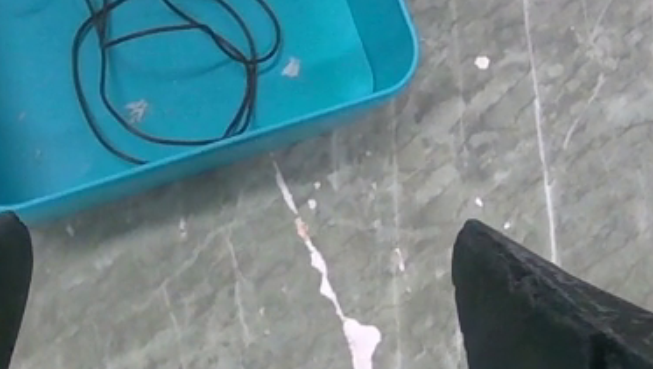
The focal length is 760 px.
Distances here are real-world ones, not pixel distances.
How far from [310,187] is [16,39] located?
0.143 m

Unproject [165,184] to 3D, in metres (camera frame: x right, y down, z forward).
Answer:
(-0.070, 0.000, 0.324)

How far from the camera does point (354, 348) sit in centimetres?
34.0

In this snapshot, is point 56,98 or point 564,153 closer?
point 56,98

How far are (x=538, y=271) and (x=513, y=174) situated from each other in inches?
10.42

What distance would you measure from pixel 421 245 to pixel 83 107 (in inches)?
6.44

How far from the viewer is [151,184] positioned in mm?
311

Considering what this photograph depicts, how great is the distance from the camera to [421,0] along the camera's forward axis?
36.9 centimetres

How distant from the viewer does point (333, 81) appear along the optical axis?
34.8 centimetres

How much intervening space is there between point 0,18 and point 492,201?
0.238m

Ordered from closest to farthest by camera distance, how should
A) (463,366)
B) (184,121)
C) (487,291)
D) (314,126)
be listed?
(487,291), (314,126), (184,121), (463,366)

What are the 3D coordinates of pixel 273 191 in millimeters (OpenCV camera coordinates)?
(-24, 3, 337)

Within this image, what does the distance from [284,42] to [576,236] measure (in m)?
0.170

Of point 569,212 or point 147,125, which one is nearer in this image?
point 147,125

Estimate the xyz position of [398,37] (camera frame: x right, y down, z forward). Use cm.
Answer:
(2.9, -6.1, 31.1)

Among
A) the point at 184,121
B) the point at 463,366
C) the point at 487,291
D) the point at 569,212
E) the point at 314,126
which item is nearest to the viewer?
the point at 487,291

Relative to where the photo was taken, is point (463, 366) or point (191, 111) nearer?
point (191, 111)

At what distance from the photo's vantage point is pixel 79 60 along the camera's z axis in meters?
0.317

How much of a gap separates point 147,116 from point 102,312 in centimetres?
8.5

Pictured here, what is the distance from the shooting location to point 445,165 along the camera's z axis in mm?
362

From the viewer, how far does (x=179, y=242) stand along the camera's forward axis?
12.72 inches

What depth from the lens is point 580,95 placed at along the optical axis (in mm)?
387

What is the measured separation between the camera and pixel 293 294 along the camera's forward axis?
33.5cm
